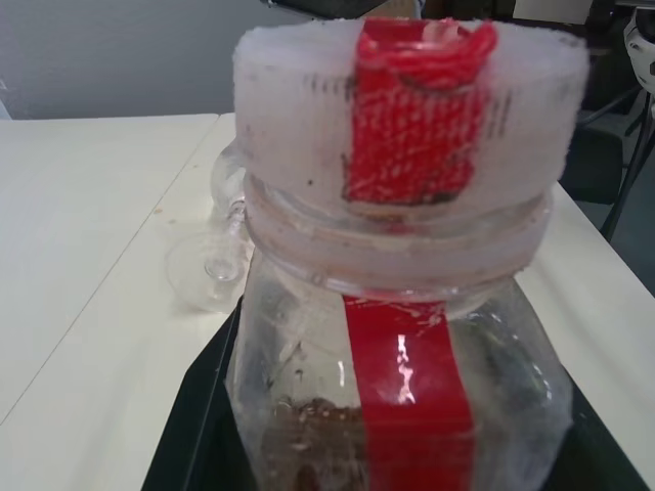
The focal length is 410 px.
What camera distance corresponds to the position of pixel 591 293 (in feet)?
1.02

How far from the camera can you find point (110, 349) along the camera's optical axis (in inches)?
10.38

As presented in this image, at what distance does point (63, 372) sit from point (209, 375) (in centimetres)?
24.3

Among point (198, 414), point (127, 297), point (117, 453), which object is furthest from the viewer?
point (127, 297)

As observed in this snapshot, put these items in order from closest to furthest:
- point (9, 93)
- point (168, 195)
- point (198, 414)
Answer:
point (198, 414), point (168, 195), point (9, 93)

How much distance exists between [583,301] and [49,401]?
371 millimetres

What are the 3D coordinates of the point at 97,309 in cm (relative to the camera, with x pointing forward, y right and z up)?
(29.4, -17.0, -4.6)

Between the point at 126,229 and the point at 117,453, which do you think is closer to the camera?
the point at 117,453

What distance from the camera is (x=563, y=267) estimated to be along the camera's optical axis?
333mm

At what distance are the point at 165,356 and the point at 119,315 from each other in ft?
0.20

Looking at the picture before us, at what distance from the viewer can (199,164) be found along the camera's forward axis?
48.1 centimetres

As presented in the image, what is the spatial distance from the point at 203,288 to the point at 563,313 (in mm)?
267

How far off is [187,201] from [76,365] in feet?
0.66

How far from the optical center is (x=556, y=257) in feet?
1.13

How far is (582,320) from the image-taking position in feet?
0.95

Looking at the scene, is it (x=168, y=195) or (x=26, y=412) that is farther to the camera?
(x=168, y=195)

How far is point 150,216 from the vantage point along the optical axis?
39.3cm

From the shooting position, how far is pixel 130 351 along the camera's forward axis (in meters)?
0.26

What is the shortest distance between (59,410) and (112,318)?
7.1 cm

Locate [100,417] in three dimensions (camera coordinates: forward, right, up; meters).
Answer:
(0.225, -0.129, -0.097)

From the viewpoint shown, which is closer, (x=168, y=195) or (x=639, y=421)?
(x=639, y=421)

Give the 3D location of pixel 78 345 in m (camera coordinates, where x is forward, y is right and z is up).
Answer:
(0.269, -0.169, -0.066)

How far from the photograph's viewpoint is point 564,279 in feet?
1.06
